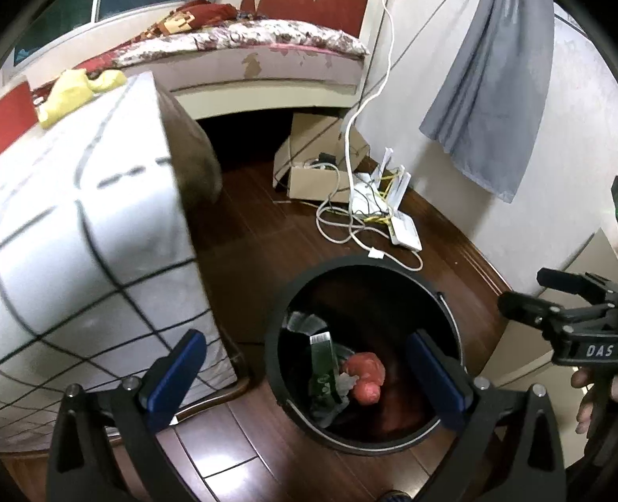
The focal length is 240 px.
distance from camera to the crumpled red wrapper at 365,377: 38.5 centimeters.
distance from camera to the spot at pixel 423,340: 9.3 centimeters.
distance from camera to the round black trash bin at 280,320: 24.0 centimeters.
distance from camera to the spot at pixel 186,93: 45.8 centimeters.
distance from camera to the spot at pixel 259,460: 29.4 centimeters.
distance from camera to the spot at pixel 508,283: 58.6 centimeters.
